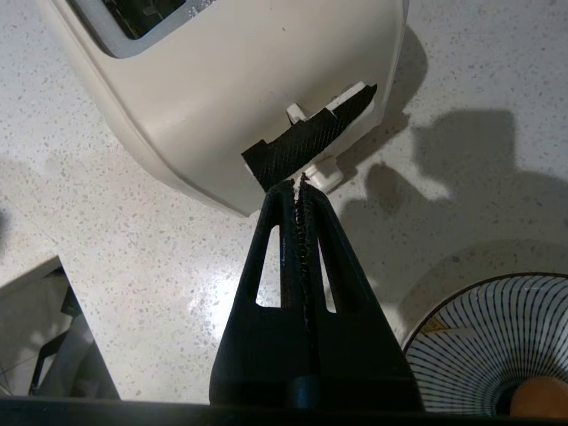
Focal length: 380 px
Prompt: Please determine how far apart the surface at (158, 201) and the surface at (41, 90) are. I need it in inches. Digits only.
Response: 5.6

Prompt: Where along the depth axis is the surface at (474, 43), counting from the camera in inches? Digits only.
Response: 11.7

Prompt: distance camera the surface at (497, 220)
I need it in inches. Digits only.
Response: 11.1

